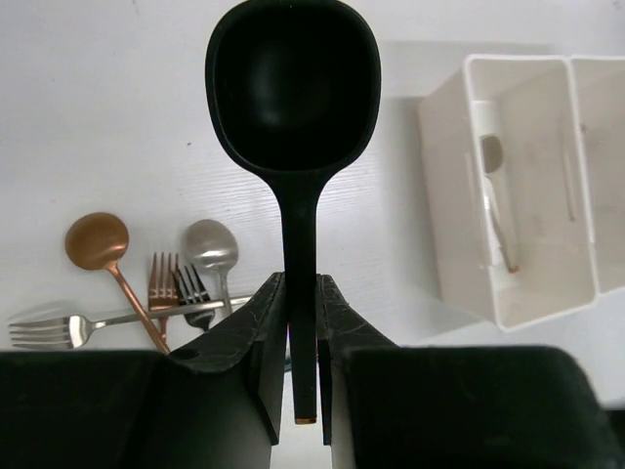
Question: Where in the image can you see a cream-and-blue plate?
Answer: I don't see the cream-and-blue plate anywhere in the frame.

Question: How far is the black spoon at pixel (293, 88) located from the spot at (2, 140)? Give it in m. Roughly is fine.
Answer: Measured in 3D, the distance from the black spoon at pixel (293, 88) to the spot at (2, 140) is 0.31 m.

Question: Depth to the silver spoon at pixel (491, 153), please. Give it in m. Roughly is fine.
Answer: In camera coordinates, the silver spoon at pixel (491, 153) has a depth of 0.46 m.

